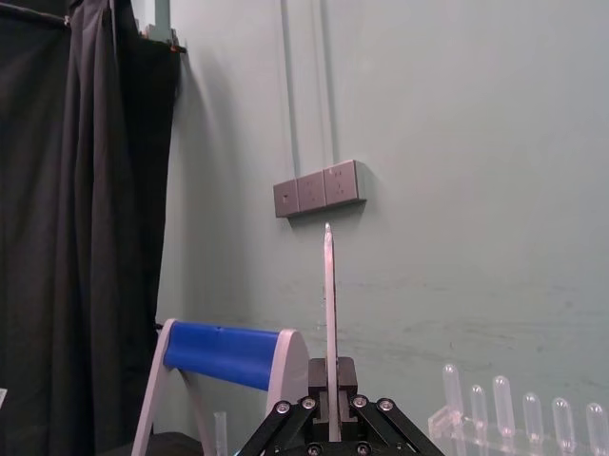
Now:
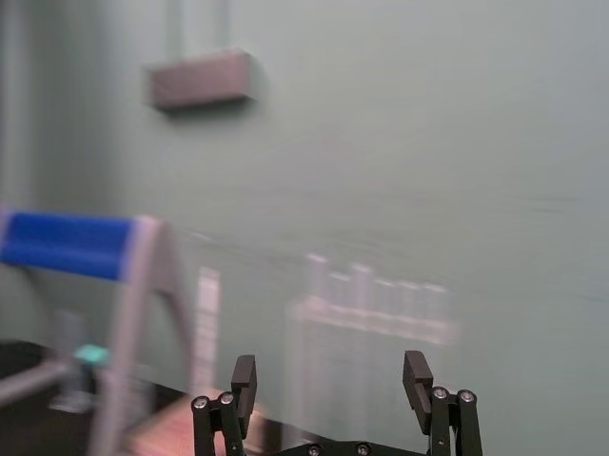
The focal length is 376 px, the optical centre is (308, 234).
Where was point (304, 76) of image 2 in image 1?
[411, 175]
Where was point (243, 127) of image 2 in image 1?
[357, 226]
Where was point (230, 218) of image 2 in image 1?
[352, 313]
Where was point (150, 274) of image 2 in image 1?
[290, 384]
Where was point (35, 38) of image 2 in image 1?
[188, 171]
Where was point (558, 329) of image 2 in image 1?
out of view
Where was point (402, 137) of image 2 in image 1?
[523, 222]
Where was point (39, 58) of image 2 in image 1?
[190, 186]
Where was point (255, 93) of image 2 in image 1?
[369, 196]
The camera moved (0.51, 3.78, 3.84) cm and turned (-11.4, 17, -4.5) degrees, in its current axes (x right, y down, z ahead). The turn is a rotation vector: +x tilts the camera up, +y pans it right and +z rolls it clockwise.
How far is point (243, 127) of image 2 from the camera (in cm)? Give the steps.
Same point in image 1: (357, 226)
Lens distortion: small
Corrected for the turn = (357, 226) rotated by (11.4, -17, 4.5) degrees = (248, 149)
Shift in y = 149 - 127 = 22 px
Pixels from centre = 149 - 234 = -85 px
Depth = (focal length × move down - pixels from centre × move ahead) / shift = (376 × 3.78 - (-85) × 3.84) / 22 = (1421.28 - (-326.4)) / 22 = 1747.68 / 22 = 79.4 cm
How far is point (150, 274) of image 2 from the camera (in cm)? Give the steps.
Same point in image 1: (290, 384)
Lens distortion: small
Corrected for the turn = (290, 384) rotated by (11.4, -17, 4.5) degrees = (168, 303)
Shift in y = 303 - 274 = 29 px
Pixels from centre = 303 - 234 = 69 px
Depth = (focal length × move down - pixels from centre × move ahead) / shift = (376 × 3.78 - 69 × 3.84) / 29 = (1421.28 - 264.96) / 29 = 1156.32 / 29 = 39.9 cm
